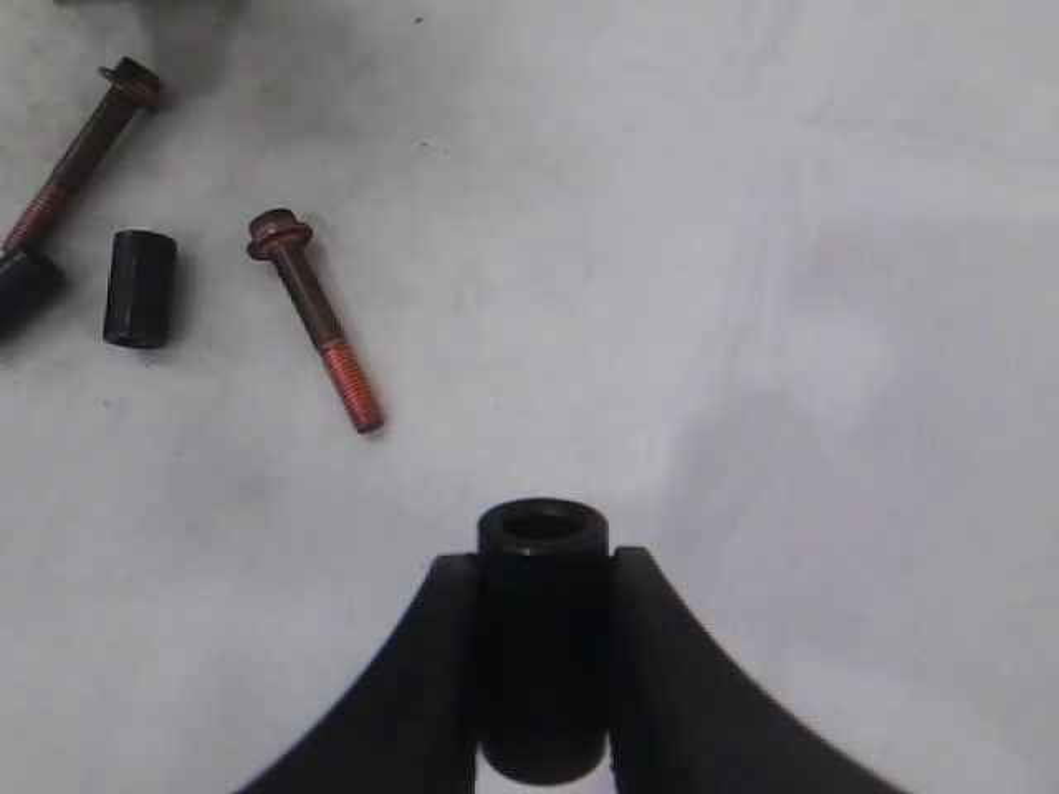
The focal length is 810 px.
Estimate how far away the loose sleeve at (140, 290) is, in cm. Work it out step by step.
True size ≈ 3.6 cm
Endpoints: (134, 348), (148, 232)
Apparent size = sqrt((148 - 134)^2 + (348 - 232)^2) = 117 px
Distance = focal length * true size / apparent size = 810 * 3.6 / 117 = 24.9 cm
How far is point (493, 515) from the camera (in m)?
0.113
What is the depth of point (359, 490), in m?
0.246
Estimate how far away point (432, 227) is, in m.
0.261
